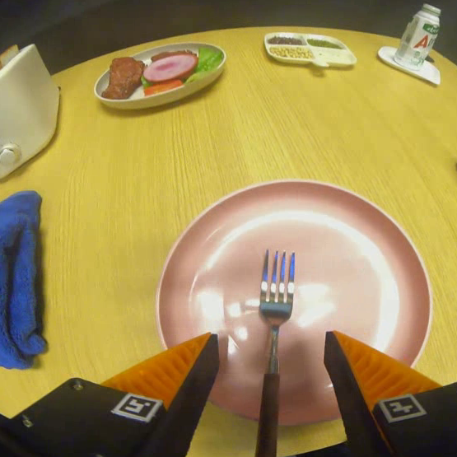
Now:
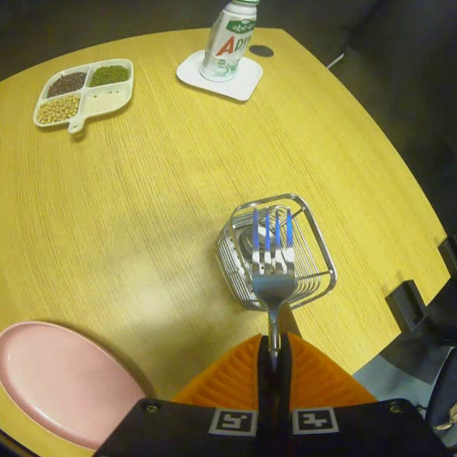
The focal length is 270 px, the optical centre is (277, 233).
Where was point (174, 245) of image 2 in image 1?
[428, 160]
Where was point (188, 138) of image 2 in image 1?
[411, 97]
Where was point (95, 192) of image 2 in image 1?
[349, 108]
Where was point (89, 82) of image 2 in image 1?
[309, 43]
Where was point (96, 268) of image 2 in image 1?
[363, 159]
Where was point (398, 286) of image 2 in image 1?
out of view
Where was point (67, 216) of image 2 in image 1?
[324, 117]
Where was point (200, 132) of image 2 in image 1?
[417, 96]
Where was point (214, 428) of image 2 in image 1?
on the gripper
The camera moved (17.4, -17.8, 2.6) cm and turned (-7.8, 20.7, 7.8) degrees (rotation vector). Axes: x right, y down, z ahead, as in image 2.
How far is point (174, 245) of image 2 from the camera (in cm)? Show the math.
In image 1: (428, 160)
Lens distortion: too large to triangulate
Depth ~ 28.7 cm
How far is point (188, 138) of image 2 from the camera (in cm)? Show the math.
In image 1: (411, 97)
Lens distortion: too large to triangulate
Depth ~ 34.1 cm
